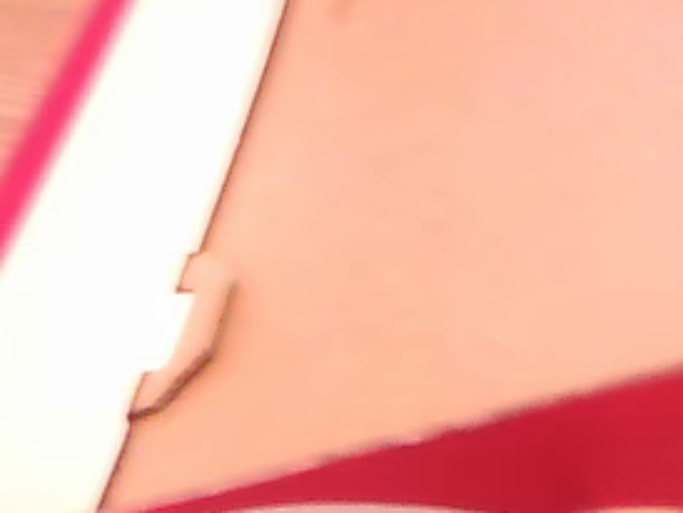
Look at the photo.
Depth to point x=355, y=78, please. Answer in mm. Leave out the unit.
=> 277
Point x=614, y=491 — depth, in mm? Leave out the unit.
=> 125
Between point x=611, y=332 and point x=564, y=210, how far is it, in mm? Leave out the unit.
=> 35
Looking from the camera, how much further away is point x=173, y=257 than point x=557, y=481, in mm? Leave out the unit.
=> 119
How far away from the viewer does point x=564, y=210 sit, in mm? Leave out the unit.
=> 199
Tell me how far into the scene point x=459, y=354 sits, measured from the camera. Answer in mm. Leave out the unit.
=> 186
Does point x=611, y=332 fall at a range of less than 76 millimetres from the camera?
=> no
